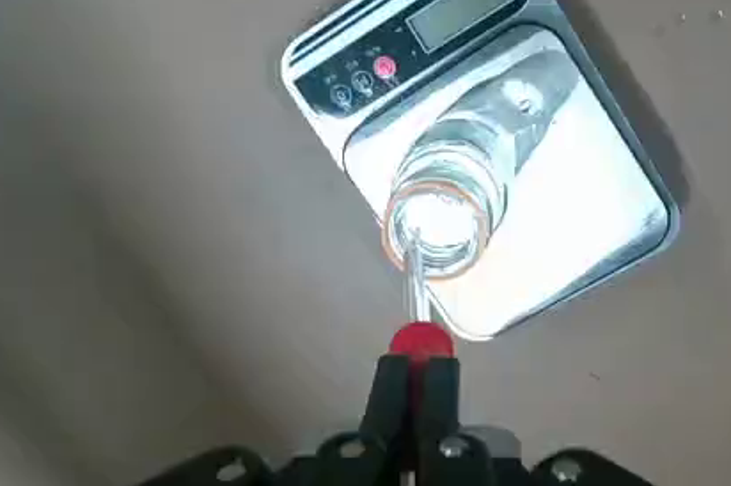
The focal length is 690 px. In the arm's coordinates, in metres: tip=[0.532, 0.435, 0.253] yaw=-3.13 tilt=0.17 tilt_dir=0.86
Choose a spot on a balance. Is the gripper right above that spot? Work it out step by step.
Balance: pixel (460, 52)
Going straight down, the gripper lands at: (469, 226)
Offset right in the image ≈ -0.016 m
Offset up in the image ≈ 0.053 m
Image right, in the arm's axes = (cos(yaw), sin(yaw)) = (cos(-3.13), sin(-3.13)) = (-1.000, -0.012)
Image up, in the arm's axes = (-sin(yaw), cos(yaw)) = (0.012, -1.000)
Move = offset right × image right + offset up × image up = -0.016 × (-1.000, -0.012) + 0.053 × (0.012, -1.000) = (0.017, -0.053) m
New position = tip + move = (0.532, 0.435) + (0.017, -0.053) = (0.549, 0.382) m
Length of the move = √(0.017² + (-0.053)²) = 0.056 m
Lined up (within 0.02 m)? 0.056 ≥ 0.02, so no
